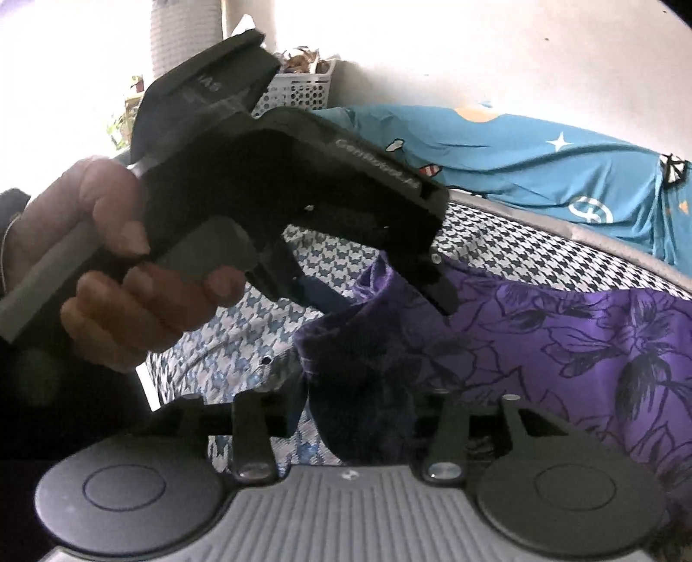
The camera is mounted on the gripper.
Input: What's the camera's distance to pixel column 621, row 231?
Output: 327 mm.
Input: From where the camera is, is pixel column 253, row 173 the more distant one compared to pixel column 491, row 384? (yes/no)
Output: No.
Input: Check whether the distance from the camera to pixel column 189, row 256 exceeds 50 mm. (yes/no)
Output: Yes.
Input: When you look at this photo, can you tell me which of the two, pixel column 519, row 174 or pixel column 482, row 387, is positioned farther away from the camera that took it?
Output: Pixel column 519, row 174.
